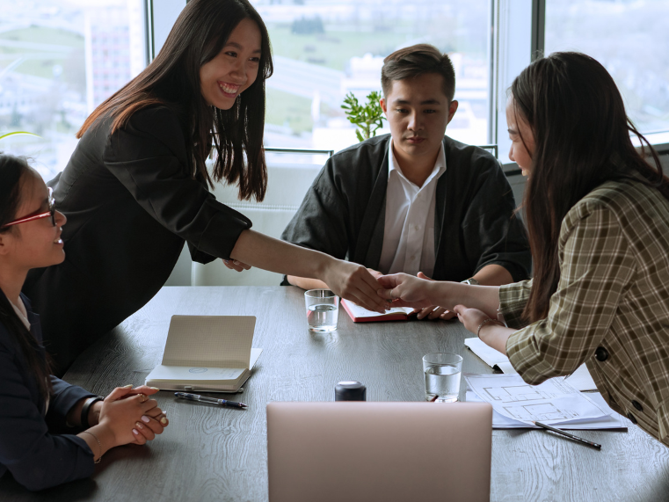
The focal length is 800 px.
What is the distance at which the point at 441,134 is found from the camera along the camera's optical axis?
2543mm

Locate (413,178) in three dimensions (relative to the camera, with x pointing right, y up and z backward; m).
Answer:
(0.26, 0.24, -2.59)

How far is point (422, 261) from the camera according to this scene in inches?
100

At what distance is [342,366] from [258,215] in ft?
4.26

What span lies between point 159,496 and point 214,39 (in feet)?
3.63

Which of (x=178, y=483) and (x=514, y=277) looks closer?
(x=178, y=483)

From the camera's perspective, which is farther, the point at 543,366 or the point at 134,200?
the point at 134,200

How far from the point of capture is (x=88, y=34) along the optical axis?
337 centimetres

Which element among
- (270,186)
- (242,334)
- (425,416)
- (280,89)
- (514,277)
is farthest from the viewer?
(280,89)

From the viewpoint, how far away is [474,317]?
152 cm

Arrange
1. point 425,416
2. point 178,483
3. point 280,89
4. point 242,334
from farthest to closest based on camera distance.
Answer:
point 280,89 → point 242,334 → point 178,483 → point 425,416

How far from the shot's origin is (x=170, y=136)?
70.1 inches

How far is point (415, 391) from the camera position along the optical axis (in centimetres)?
155

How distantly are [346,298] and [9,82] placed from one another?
6.46ft

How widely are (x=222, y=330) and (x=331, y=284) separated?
341mm

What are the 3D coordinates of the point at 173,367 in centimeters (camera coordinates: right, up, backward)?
(-33, -24, -165)

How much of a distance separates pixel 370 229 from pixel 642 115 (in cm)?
259

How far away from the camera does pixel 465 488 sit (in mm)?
1010

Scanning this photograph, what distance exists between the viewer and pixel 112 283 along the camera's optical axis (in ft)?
6.09

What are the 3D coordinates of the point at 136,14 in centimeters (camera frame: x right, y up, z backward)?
(-85, 101, -346)

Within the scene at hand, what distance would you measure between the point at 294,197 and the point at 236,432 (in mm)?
1607

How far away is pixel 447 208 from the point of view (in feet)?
8.27

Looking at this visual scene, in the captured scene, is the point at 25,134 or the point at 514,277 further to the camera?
the point at 25,134
